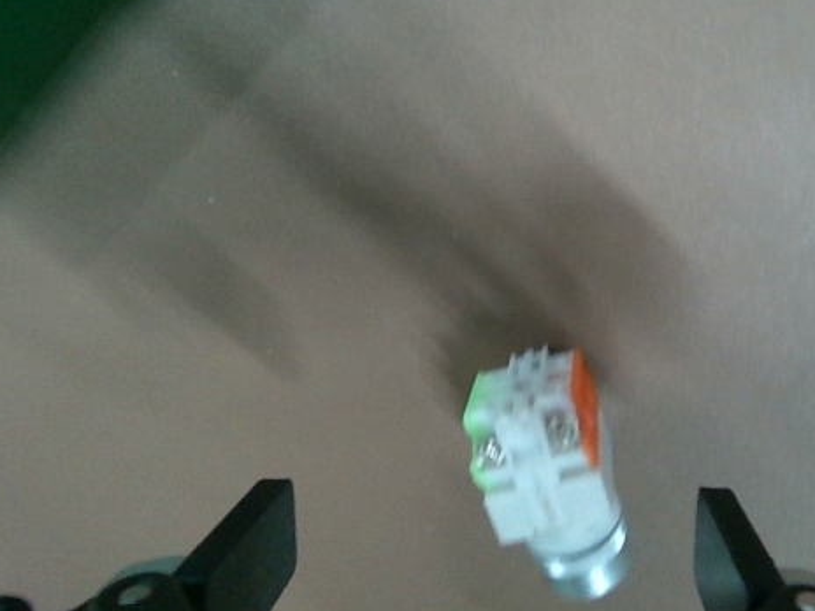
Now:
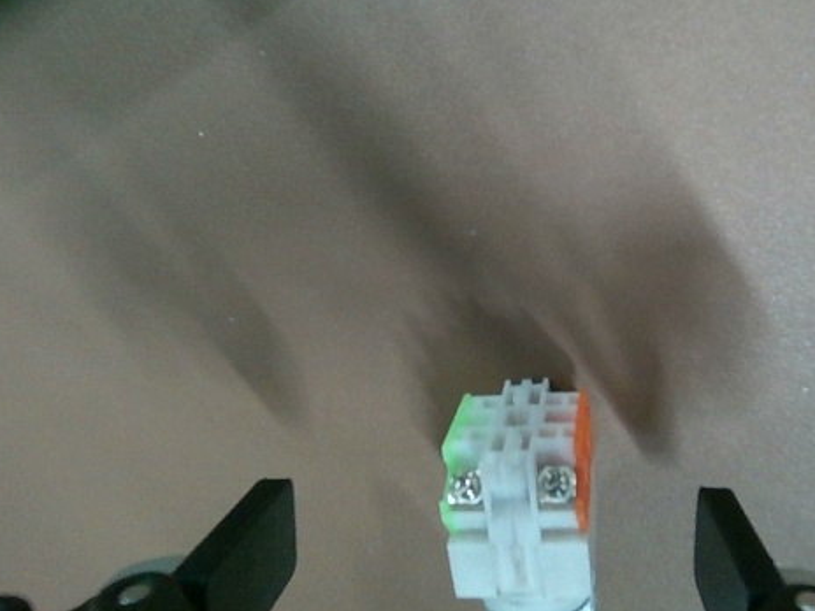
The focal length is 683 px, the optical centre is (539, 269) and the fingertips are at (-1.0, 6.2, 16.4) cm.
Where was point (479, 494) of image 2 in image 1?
[501, 453]
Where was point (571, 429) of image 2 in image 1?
[568, 383]
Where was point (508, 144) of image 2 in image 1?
[467, 155]
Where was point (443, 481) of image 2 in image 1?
[469, 449]
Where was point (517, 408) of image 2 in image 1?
[522, 375]
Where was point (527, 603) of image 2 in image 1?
[563, 537]
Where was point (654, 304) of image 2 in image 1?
[614, 268]
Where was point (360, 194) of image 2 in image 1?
[354, 221]
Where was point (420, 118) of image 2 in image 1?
[389, 148]
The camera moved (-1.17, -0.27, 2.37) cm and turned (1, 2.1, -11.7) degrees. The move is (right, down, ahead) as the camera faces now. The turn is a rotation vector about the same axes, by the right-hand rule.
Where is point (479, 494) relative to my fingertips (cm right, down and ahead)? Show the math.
Match in image 1: (501, 453)
Lens distortion: small
Corrected for the turn = (501, 453) rotated by (-1, -2.1, 11.7) degrees = (438, 452)
Parallax in y = 452 - 494 = -42 px
Pixels from centre = 452 - 269 = 183 px
Depth = (focal length * move down - pixels from centre * move ahead) / parallax = (683 * (-0.27) - 183 * 2.37) / (-42) = (-184.41 - 433.71) / (-42) = -618.12 / (-42) = 14.7 cm
Right of the camera = (x - centre x) * depth / focal length = (479 - 539) * 14.7 / 683 = -1.3 cm
Down from the camera = (y - centre y) * depth / focal length = (494 - 269) * 14.7 / 683 = 4.8 cm
From the fingertips = (right, down, depth) - fingertips = (-1.3, 4.8, 14.7) - (-1.0, 6.2, 16.4) = (-0.3, -1.4, -1.7) cm
If I closed now, would that point be between the fingertips? maybe
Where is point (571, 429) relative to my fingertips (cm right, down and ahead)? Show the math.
Match in image 1: (568, 383)
Lens distortion: small
Corrected for the turn = (568, 383) rotated by (-1, -2.1, 11.7) degrees = (518, 396)
Parallax in x = 518 - 571 = -53 px
Pixels from centre = 518 - 539 = -21 px
Depth = (focal length * move right - pixels from centre * move ahead) / parallax = (683 * (-1.17) - (-21) * 2.37) / (-53) = (-799.11 - (-49.77)) / (-53) = -749.34 / (-53) = 14.1 cm
Right of the camera = (x - centre x) * depth / focal length = (571 - 539) * 14.1 / 683 = 0.7 cm
Down from the camera = (y - centre y) * depth / focal length = (429 - 269) * 14.1 / 683 = 3.3 cm
From the fingertips = (right, down, depth) - fingertips = (0.7, 3.3, 14.1) - (-1.0, 6.2, 16.4) = (1.7, -2.9, -2.3) cm
If I closed now, would that point be between the fingertips? no
